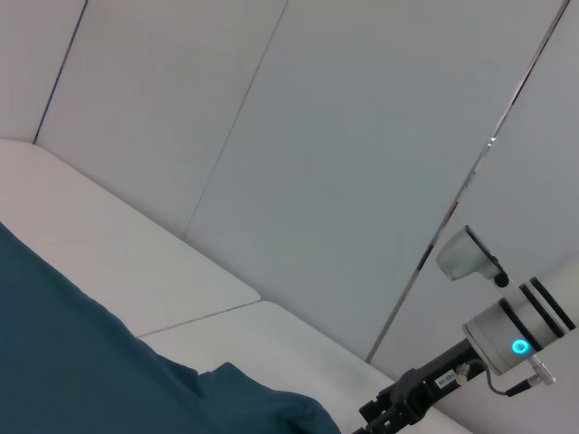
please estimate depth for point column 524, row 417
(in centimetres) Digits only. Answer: 76.2
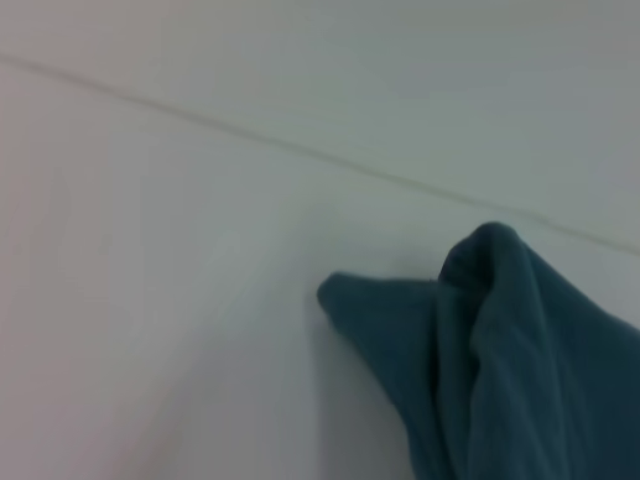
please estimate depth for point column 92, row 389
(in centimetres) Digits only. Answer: 23.3
